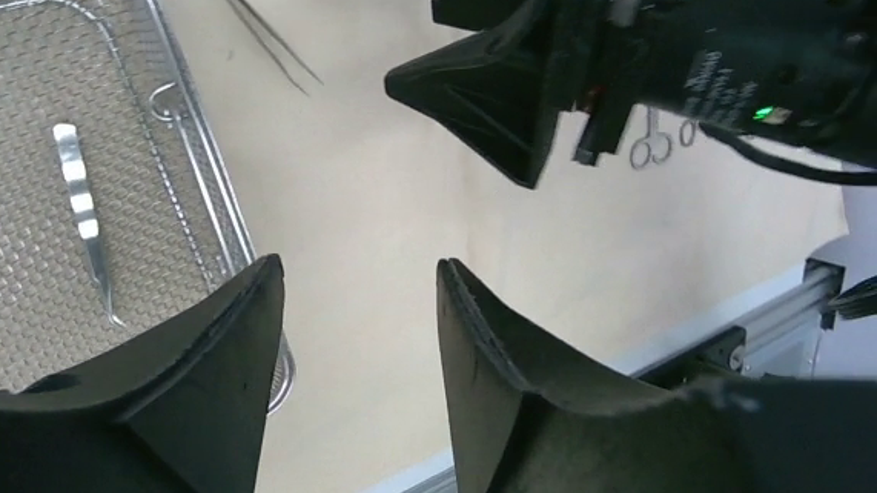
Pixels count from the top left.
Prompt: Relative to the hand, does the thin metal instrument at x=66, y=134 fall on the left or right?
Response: left

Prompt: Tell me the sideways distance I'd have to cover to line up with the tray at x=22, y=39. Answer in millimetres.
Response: left 172

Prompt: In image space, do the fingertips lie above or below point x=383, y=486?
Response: above

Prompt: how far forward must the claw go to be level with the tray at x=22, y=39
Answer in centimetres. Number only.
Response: 15.9

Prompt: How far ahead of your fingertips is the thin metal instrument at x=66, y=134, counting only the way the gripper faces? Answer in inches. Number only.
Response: 5.4

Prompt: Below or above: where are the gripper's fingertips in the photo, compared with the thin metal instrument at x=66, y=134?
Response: below

